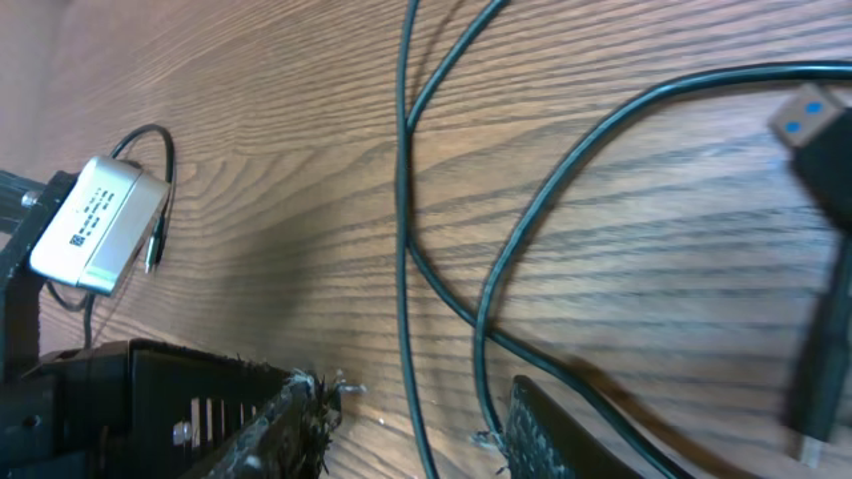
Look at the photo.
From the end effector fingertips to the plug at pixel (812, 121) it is 12 centimetres.
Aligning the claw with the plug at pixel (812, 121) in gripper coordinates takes 10 centimetres to the right and 5 centimetres up.
